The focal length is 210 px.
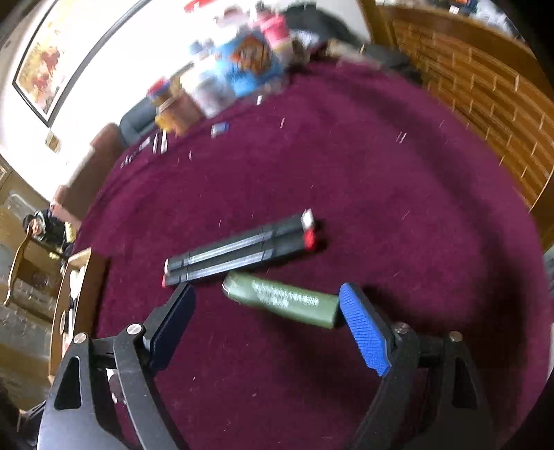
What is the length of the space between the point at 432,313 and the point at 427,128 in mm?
150

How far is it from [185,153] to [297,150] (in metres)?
0.22

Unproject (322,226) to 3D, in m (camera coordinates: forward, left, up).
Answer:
(0.156, -0.042, 0.000)

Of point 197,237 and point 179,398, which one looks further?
point 197,237

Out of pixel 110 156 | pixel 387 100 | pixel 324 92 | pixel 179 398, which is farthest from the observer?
pixel 110 156

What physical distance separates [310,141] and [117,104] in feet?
6.54

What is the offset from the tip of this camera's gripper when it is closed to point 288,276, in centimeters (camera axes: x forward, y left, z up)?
(1.9, -1.5, 0.2)

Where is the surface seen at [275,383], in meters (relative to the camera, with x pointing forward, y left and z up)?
(0.111, -0.006, -0.100)

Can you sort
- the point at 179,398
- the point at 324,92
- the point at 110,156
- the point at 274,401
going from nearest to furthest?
the point at 274,401
the point at 179,398
the point at 324,92
the point at 110,156

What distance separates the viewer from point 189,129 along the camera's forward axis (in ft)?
1.30

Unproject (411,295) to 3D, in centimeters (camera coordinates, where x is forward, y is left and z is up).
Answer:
(10.3, -8.9, -4.1)

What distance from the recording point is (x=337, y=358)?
0.10 metres

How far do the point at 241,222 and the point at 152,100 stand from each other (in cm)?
36.4

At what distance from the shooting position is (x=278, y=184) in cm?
19.9

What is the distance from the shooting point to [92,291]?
0.807ft

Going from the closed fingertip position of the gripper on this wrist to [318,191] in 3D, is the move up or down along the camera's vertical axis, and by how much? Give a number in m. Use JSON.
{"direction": "up", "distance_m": 0.066}

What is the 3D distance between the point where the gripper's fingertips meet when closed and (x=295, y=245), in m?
0.03

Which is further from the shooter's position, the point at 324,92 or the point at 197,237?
the point at 324,92

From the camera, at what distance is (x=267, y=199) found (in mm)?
195

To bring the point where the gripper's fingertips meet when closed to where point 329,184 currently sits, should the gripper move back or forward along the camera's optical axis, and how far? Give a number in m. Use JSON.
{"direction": "forward", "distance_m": 0.043}

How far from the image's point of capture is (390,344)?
6.0 cm

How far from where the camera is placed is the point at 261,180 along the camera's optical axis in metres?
0.21

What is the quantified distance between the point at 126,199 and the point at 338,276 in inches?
17.17

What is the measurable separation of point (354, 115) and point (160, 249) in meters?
0.27

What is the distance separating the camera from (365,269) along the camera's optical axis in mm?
126

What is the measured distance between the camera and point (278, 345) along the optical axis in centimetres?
12.5

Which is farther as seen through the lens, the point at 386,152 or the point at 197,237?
the point at 197,237
